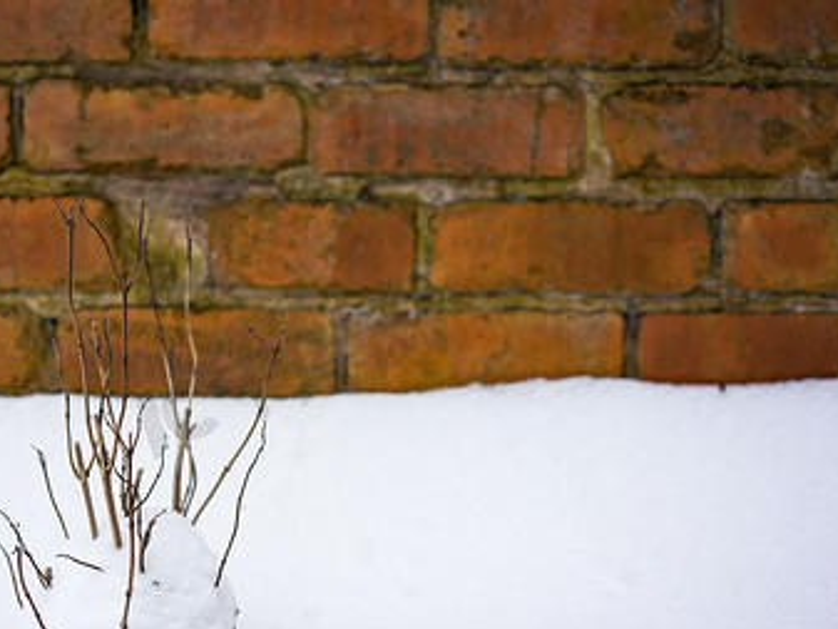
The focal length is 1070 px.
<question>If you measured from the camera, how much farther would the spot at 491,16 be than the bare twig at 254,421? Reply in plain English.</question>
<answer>The gap is 19 cm.</answer>
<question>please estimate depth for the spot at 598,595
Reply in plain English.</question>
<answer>Close to 69 cm.</answer>
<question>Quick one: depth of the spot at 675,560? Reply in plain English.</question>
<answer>Around 72 cm.</answer>
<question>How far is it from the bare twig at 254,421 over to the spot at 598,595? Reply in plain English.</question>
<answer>I'd say 25 cm.</answer>
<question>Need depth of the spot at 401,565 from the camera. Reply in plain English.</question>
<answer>About 72 cm from the camera.</answer>
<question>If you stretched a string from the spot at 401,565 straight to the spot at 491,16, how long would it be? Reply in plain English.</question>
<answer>Somewhere around 42 cm.</answer>
